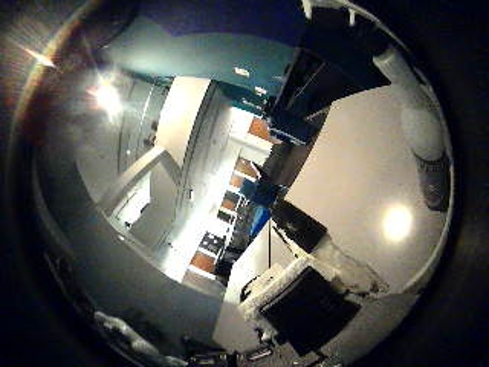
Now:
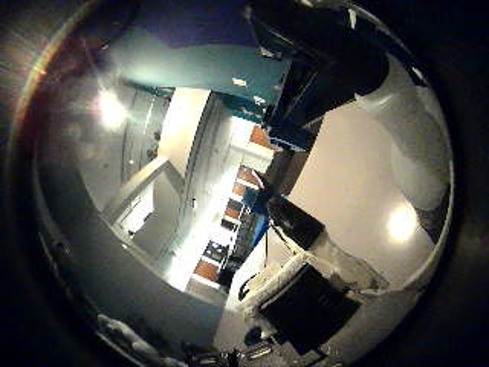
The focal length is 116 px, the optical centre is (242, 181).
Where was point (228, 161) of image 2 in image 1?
[226, 152]
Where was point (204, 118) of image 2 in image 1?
[202, 108]
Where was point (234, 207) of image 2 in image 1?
[231, 199]
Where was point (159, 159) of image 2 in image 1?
[157, 149]
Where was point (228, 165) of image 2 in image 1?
[226, 157]
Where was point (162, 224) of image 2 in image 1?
[159, 214]
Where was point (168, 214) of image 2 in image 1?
[165, 205]
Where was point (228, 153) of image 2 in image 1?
[226, 144]
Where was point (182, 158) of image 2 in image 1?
[180, 148]
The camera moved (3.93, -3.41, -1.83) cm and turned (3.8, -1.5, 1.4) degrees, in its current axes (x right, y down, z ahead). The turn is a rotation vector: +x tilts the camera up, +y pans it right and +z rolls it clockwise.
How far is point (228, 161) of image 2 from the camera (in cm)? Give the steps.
Same point in image 1: (226, 152)
Lens distortion: small
Without the rotation = (226, 152) rotated by (-3.8, 1.5, -1.4) degrees = (229, 160)
Disparity in x = 229 - 228 = 1 px, too small to triangulate
Depth ≈ 629.6 cm
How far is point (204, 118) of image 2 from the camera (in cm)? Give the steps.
Same point in image 1: (202, 108)
Lens distortion: too large to triangulate
Depth ≈ 342.1 cm
